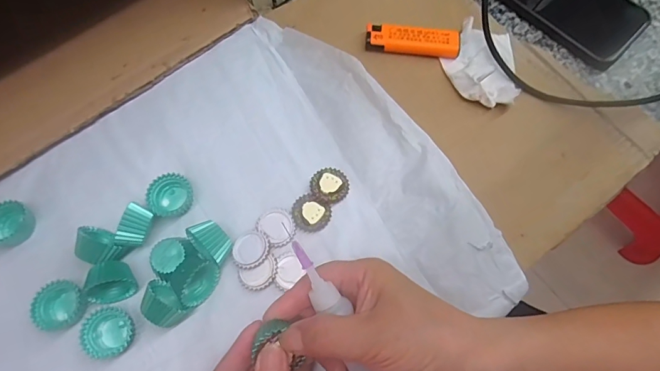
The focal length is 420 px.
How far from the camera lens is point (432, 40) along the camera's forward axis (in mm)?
357

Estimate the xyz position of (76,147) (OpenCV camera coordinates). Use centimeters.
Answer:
(-20.3, -3.0, 33.5)

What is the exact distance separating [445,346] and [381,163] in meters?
0.146

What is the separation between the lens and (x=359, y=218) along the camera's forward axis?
1.029 ft

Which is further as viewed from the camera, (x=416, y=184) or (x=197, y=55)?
(x=197, y=55)

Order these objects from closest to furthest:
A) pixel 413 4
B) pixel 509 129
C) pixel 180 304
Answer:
pixel 180 304, pixel 509 129, pixel 413 4

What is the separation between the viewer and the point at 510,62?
1.188ft

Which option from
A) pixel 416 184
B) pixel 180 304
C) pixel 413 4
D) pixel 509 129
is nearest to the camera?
pixel 180 304

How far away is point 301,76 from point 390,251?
161mm

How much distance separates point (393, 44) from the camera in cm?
35.8

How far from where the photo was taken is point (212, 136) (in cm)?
34.1

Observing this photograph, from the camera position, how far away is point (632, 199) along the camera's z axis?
92.6 cm

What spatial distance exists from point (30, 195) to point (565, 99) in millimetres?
439

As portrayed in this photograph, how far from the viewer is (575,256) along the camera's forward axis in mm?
1026

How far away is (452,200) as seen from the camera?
0.308 meters

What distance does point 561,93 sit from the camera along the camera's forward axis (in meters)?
0.358

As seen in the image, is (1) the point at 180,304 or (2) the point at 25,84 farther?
(2) the point at 25,84

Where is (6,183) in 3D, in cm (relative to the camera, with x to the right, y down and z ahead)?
(-25.1, -0.2, 32.5)

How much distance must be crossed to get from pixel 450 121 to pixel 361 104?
7.7 cm

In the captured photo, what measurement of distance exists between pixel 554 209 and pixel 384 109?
0.151 m

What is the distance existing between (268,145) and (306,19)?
0.416ft

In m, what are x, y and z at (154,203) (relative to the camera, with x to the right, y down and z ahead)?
(-0.129, 0.014, 0.307)
